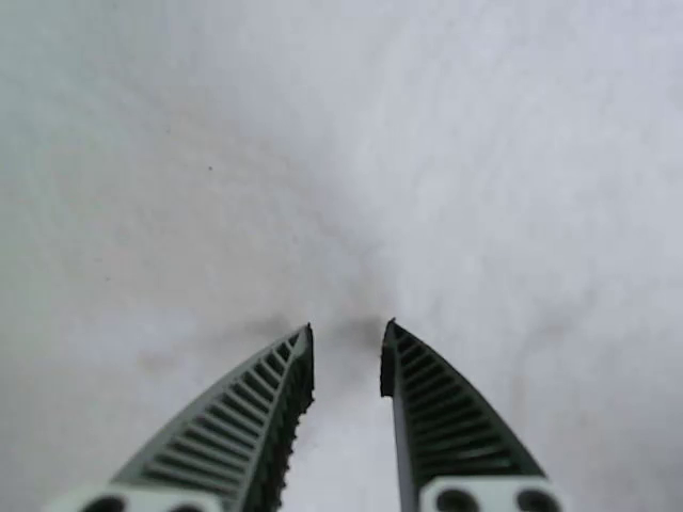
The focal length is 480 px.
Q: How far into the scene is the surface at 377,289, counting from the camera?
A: 12.8 centimetres.
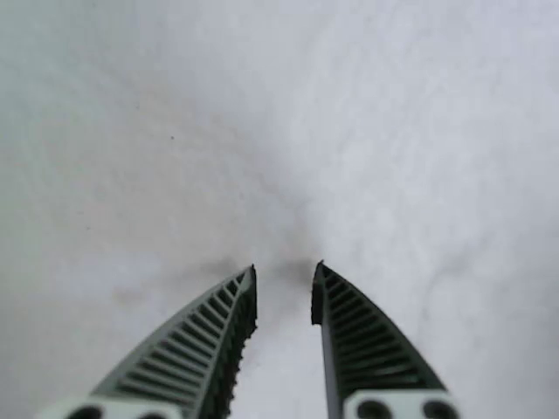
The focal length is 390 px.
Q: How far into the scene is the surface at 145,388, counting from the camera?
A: 7.7 centimetres.
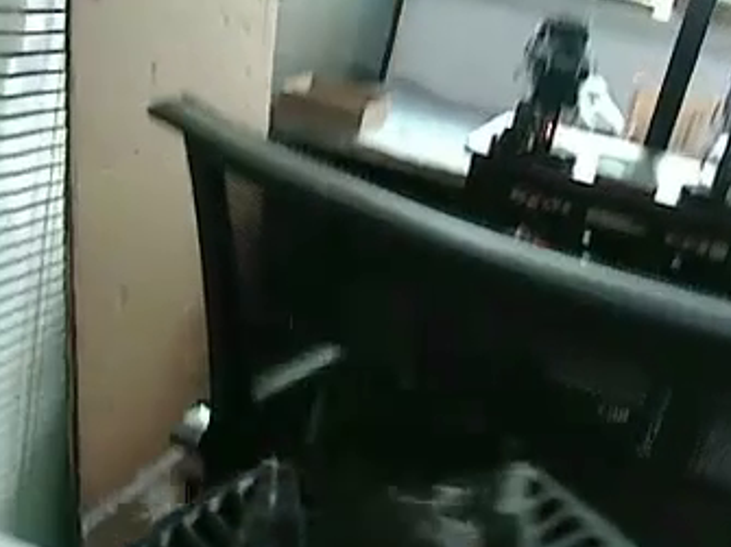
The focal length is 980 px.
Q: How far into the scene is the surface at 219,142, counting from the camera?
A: 58.8 centimetres.
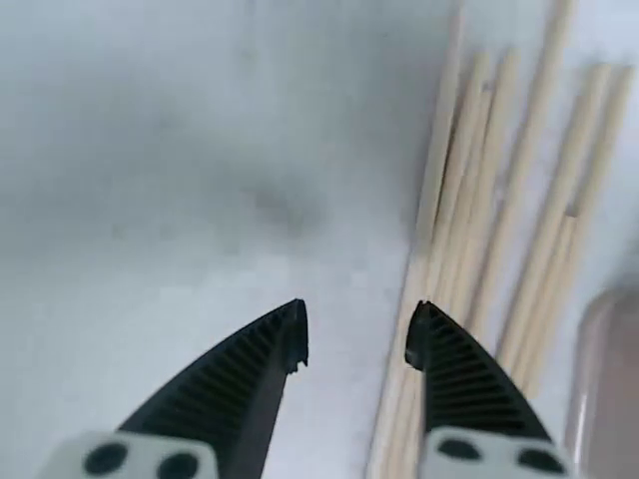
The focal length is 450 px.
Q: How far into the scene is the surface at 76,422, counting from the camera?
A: 15.7 centimetres.
